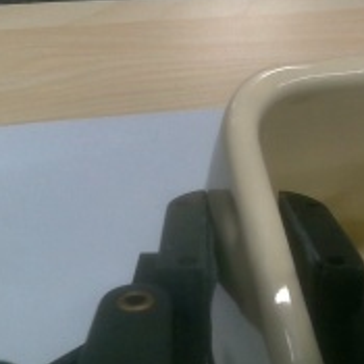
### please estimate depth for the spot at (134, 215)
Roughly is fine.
8 in

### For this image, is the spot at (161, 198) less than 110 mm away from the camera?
no

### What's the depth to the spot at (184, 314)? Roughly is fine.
3 in

